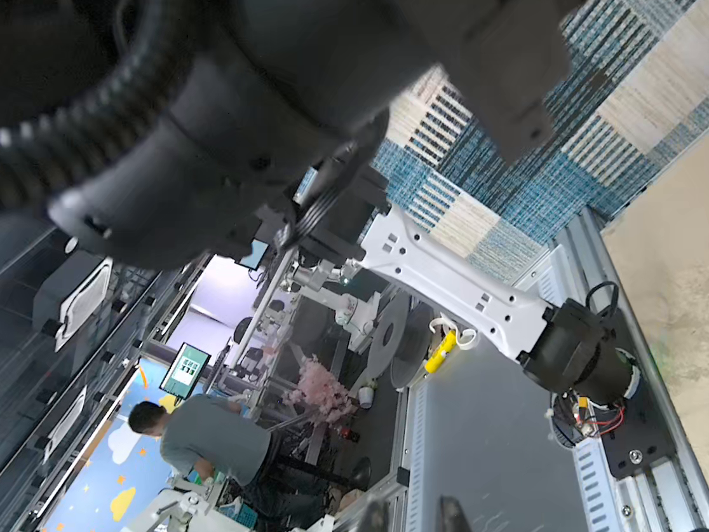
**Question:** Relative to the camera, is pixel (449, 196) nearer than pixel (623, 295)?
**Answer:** No.

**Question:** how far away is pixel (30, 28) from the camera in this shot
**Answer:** 3.6 in.

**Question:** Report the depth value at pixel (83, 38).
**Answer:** 3.8 in.

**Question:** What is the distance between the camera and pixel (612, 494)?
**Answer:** 16.1 in.

